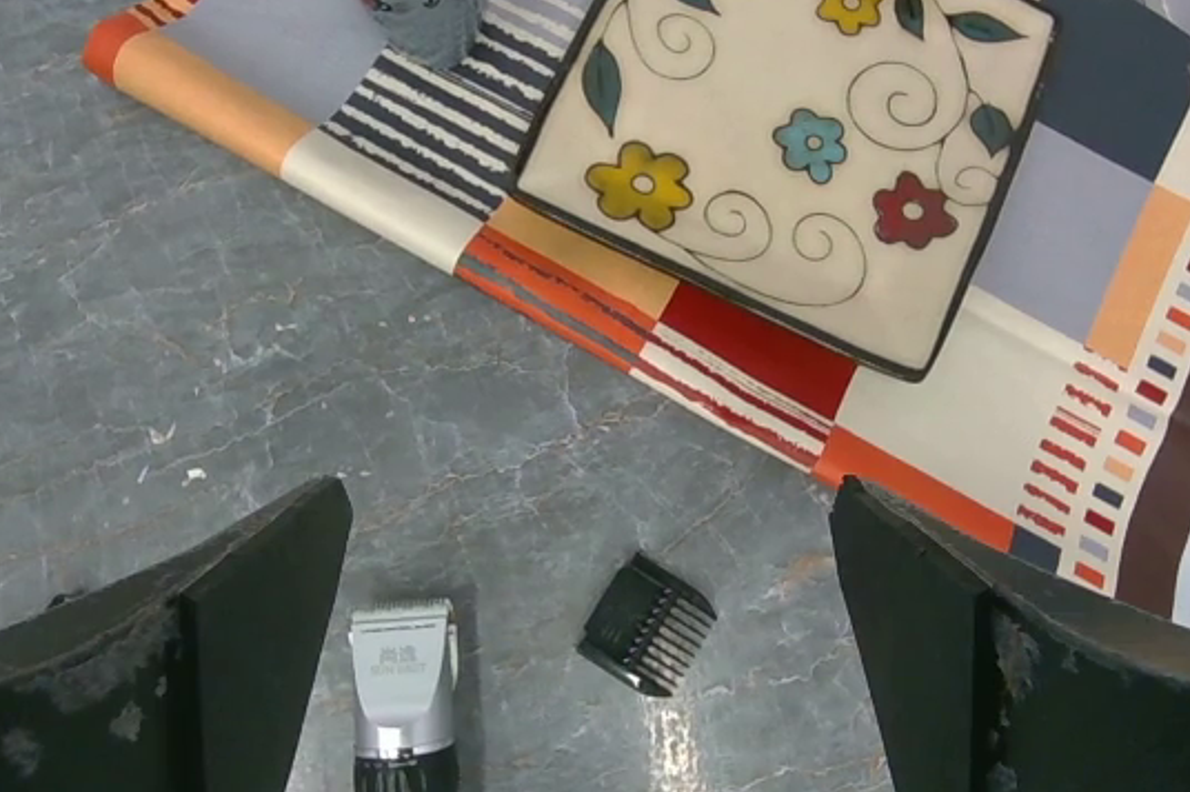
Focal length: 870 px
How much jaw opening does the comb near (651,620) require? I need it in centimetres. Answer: approx. 4.8cm
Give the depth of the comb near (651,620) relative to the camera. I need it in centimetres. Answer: approx. 37.3cm
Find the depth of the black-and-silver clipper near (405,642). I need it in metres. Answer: approx. 0.348m
